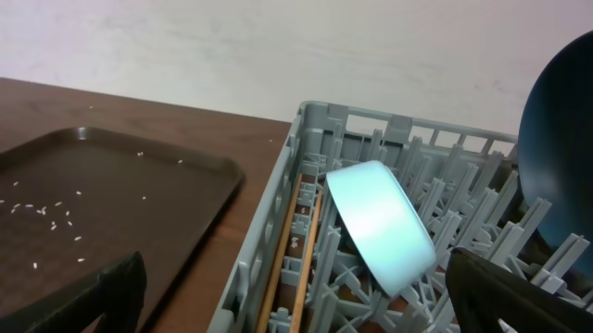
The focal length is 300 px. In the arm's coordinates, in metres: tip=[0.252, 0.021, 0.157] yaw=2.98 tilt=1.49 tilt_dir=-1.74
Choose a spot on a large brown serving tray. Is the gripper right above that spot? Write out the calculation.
Large brown serving tray: pixel (83, 160)
Where the gripper would land: below the image
Gap right in the image ≈ -0.280 m
Gap up in the image ≈ 0.295 m
Image right, in the arm's axes = (cos(yaw), sin(yaw)) = (cos(2.98), sin(2.98)) = (-0.987, 0.161)
Image up, in the arm's axes = (-sin(yaw), cos(yaw)) = (-0.161, -0.987)
Move = gap right × image right + gap up × image up = -0.280 × (-0.987, 0.161) + 0.295 × (-0.161, -0.987) = (0.229, -0.336) m
Goal = tip + move = (0.252, 0.021) + (0.229, -0.336) = (0.481, -0.315) m
Distance to move = √(0.229² + (-0.336)²) = 0.407 m
Lined up (within 0.02 m)? 0.407 ≥ 0.02, so no
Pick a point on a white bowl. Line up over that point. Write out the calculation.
White bowl: pixel (387, 232)
Where the gripper would land: below the image
Gap right in the image ≈ 0.073 m
Gap up in the image ≈ 0.099 m
Image right, in the arm's axes = (cos(yaw), sin(yaw)) = (cos(2.98), sin(2.98)) = (-0.987, 0.161)
Image up, in the arm's axes = (-sin(yaw), cos(yaw)) = (-0.161, -0.987)
Move = gap right × image right + gap up × image up = 0.073 × (-0.987, 0.161) + 0.099 × (-0.161, -0.987) = (-0.088, -0.086) m
Goal = tip + move = (0.252, 0.021) + (-0.088, -0.086) = (0.164, -0.065) m
Distance to move = √((-0.088)² + (-0.086)²) = 0.123 m
Lined up already (within 0.02 m)? 0.123 ≥ 0.02, so no
